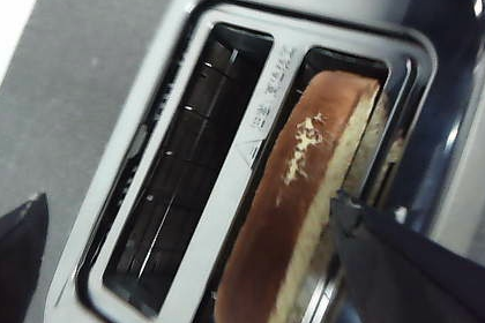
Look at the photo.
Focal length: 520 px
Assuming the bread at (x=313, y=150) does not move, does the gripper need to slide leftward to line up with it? No.
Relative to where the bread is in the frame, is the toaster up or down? Up.
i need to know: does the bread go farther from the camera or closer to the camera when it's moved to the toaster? Farther.
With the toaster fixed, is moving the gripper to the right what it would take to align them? Yes.
